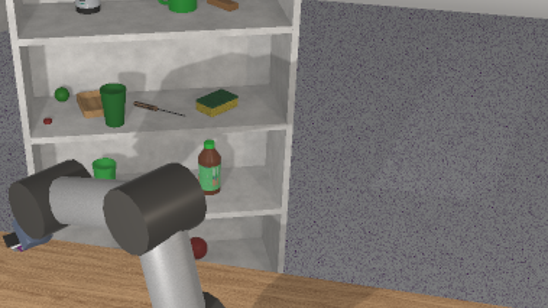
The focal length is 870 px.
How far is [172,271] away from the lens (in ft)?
4.003

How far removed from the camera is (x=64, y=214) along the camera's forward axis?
1.330 m

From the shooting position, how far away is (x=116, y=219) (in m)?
1.208

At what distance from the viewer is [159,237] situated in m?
1.187
